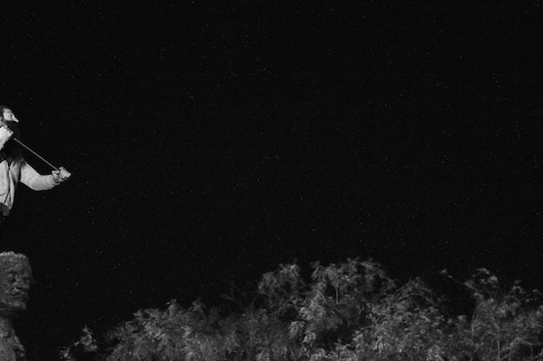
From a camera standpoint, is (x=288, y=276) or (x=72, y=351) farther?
(x=288, y=276)

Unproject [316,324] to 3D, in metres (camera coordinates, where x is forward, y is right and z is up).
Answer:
(19.28, 0.82, -2.60)

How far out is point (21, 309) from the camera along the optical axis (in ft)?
20.5

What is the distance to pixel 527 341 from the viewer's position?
1986 centimetres

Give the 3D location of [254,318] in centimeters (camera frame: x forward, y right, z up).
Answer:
(2109, -34, -273)

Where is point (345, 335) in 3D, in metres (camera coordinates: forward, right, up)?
(20.13, 1.39, -2.92)

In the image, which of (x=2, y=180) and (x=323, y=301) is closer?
(x=2, y=180)

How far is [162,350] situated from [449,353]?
5.23 meters

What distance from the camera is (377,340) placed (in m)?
18.4

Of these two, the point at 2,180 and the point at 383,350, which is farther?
the point at 383,350

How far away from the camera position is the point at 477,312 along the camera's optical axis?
20732 mm

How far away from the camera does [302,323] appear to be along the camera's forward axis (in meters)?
19.4

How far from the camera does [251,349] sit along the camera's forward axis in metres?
20.2

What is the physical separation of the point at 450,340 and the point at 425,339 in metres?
1.00

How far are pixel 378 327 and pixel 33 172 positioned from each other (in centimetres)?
1156

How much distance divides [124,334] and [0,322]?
14.1 meters

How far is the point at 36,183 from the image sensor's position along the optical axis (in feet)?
25.8

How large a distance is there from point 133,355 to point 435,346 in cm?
517

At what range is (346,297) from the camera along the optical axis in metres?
20.3

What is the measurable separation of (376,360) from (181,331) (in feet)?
13.0

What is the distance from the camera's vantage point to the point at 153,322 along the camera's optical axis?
66.6 feet
